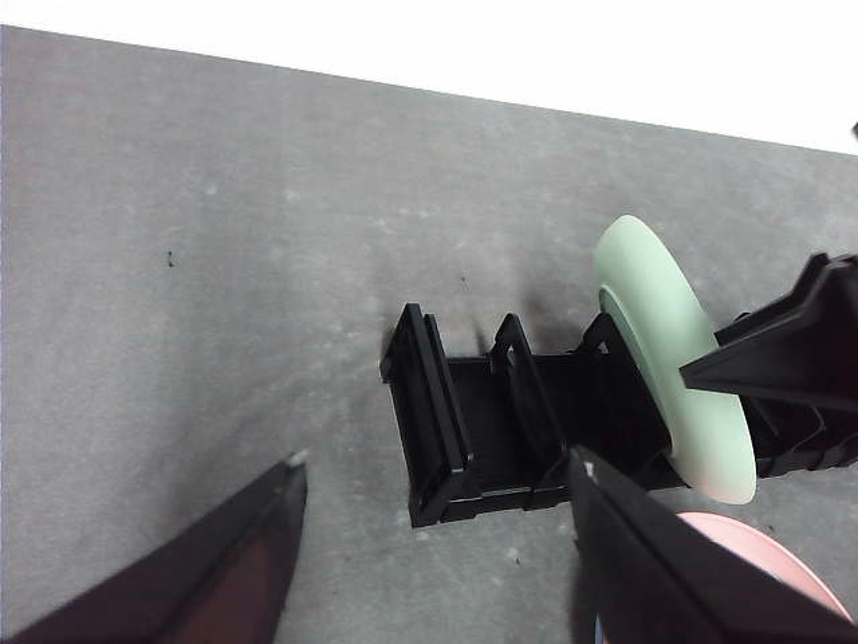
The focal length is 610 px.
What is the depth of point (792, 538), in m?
0.465
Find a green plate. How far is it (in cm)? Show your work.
Location: (664, 349)
Endpoints: (613, 223), (741, 504)
Size in the image = √((741 - 613)² + (504 - 223)²) = 309 px
Physical size ≈ 18.4 cm
Distance from the camera = focal length × physical size / size in the image = 610 × 18.4 / 309 = 36.3 cm
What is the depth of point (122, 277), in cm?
44.0
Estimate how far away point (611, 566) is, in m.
0.097
